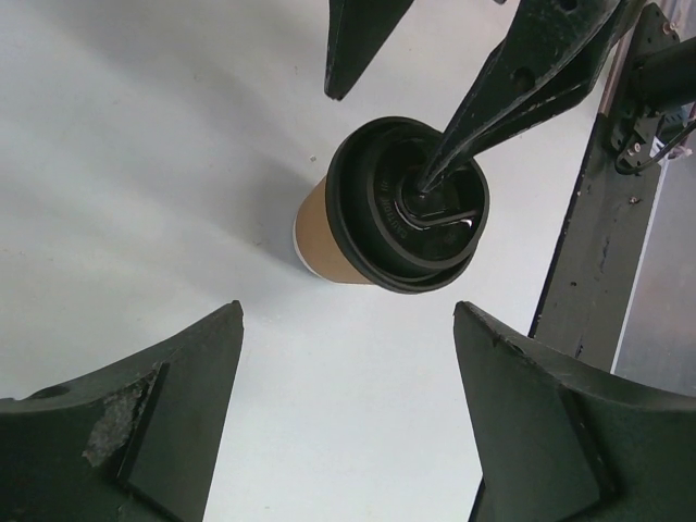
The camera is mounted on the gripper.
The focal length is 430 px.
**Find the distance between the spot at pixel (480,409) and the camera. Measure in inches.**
The depth is 4.7 inches.

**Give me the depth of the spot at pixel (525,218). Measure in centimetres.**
Around 38.4 centimetres.

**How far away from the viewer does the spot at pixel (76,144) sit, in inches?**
About 8.8 inches from the camera.

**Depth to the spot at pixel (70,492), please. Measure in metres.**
Estimated at 0.062 metres.

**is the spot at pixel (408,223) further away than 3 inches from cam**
Yes

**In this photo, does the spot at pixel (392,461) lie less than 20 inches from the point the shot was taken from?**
Yes

